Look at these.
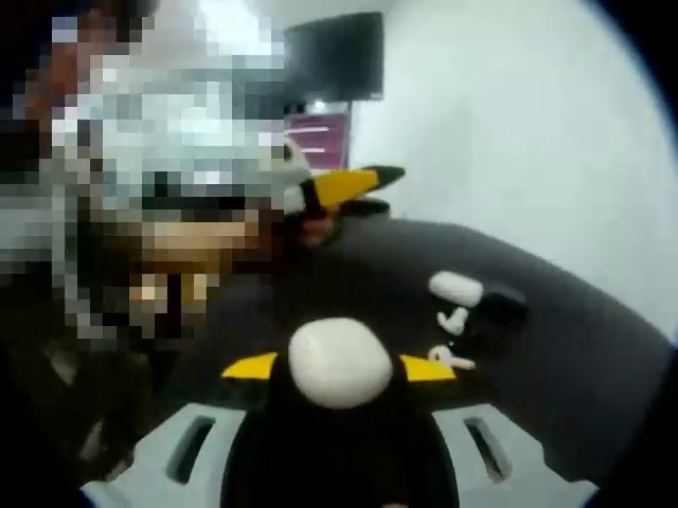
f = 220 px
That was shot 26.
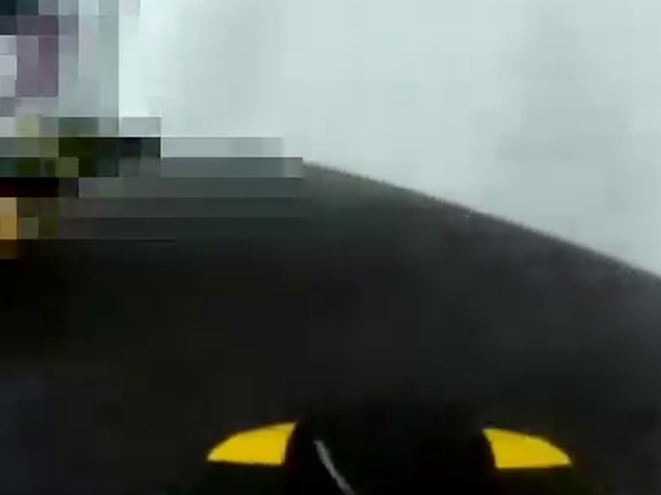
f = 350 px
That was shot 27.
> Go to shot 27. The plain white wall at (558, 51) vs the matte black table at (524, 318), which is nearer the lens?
Pretty sure it's the matte black table.
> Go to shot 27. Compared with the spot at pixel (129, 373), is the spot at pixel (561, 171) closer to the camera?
no
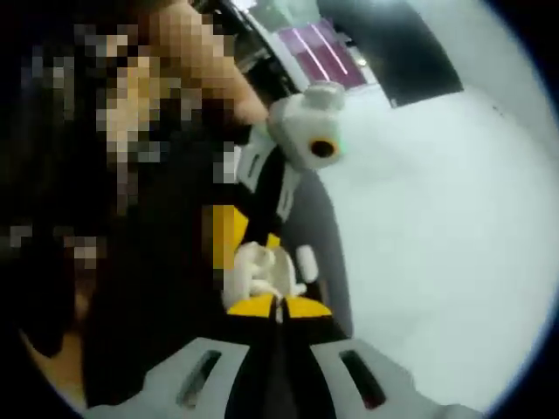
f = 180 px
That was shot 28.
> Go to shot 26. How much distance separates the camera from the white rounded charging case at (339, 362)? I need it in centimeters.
Somewhere near 7.8 cm.
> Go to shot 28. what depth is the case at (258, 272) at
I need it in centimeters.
The camera is 13.2 cm from the case at (258, 272).
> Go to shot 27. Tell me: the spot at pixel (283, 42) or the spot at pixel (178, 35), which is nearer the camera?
The spot at pixel (283, 42), by the look of it.
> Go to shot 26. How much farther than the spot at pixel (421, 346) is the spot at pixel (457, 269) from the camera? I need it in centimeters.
15.9 cm, approximately.
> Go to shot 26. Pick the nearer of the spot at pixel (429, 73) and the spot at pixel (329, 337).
The closer one is the spot at pixel (329, 337).
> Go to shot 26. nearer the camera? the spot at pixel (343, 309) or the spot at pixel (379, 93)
The spot at pixel (343, 309) is nearer.
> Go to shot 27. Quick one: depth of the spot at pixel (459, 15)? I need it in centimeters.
Maybe 41.1 cm.
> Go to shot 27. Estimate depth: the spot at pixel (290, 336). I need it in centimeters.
Depth: 17.3 cm.
